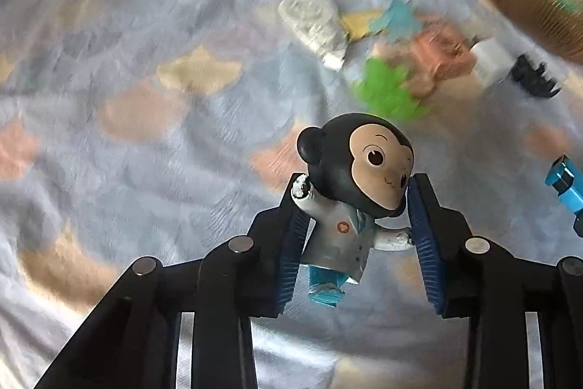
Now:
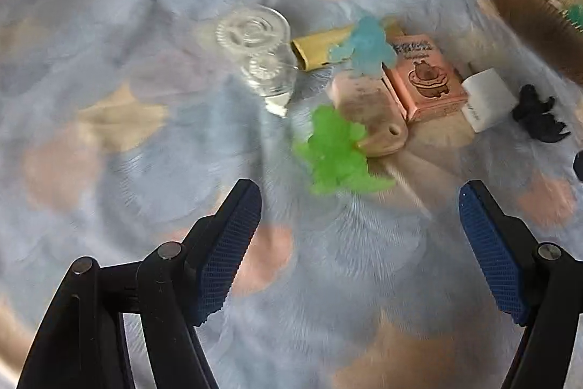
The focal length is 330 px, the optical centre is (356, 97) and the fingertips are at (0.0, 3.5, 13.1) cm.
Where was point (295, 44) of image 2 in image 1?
[342, 19]
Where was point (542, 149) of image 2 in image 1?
[537, 103]
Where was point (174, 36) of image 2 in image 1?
[238, 13]
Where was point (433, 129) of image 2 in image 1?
[452, 84]
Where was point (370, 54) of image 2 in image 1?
[402, 24]
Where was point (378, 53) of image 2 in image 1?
[409, 23]
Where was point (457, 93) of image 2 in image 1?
[467, 56]
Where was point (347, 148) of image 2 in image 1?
[392, 88]
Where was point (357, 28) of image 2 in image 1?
[390, 7]
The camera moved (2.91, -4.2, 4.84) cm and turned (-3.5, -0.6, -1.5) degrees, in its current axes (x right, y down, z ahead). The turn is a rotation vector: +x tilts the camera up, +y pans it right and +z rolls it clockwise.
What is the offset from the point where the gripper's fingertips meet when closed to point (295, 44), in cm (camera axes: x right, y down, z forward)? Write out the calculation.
Same point in image 1: (342, 19)
Lens distortion: small
With the camera's turn undone = (342, 19) rotated by (3.5, 0.6, 1.5) degrees = (348, -3)
Disparity in x = 348 - 295 = 53 px
Pixels from centre = 348 - 356 = -8 px
Depth = (focal length × move right - pixels from centre × move ahead) / disparity = (330 × 2.91 - (-8) × 4.84) / 53 = (960.3 - (-38.72)) / 53 = 999.02 / 53 = 18.8 cm
Right of the camera = (x - centre x) × depth / focal length = (295 - 356) × 18.8 / 330 = -3.5 cm
Down from the camera = (y - centre y) × depth / focal length = (44 - 97) × 18.8 / 330 = -3.0 cm
From the fingertips = (right, down, depth) - fingertips = (-3.5, -3.0, 18.8) - (0.0, 3.5, 13.1) = (-3.5, -6.5, 5.7) cm
Between the fingers? no
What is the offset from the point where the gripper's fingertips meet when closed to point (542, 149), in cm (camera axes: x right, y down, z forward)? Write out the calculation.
Same point in image 1: (537, 103)
Lens distortion: too large to triangulate
Depth ≈ 20.7 cm
Right of the camera ≈ 13.2 cm
Down from the camera ≈ 3.7 cm
From the fingertips = (right, down, depth) - fingertips = (13.2, 3.7, 20.7) - (0.0, 3.5, 13.1) = (13.2, 0.2, 7.6) cm
Between the fingers? no
